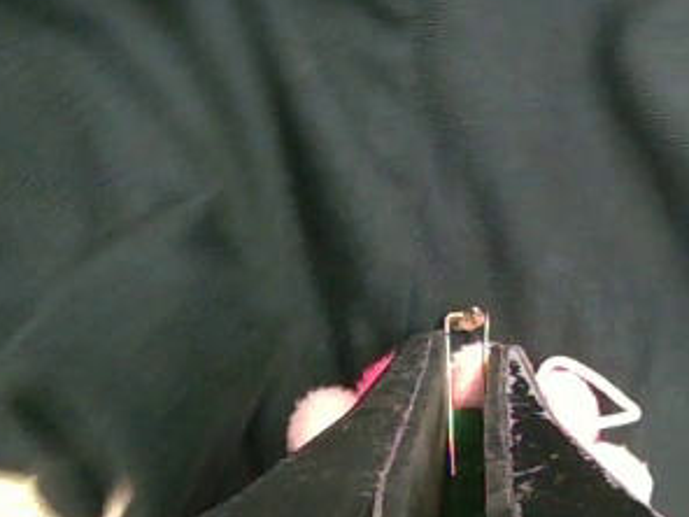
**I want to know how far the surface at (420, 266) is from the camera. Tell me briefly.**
Depth: 14.4cm.

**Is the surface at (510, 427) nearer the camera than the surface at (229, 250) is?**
Yes.

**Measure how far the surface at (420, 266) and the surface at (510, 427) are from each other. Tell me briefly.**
About 4.3cm.

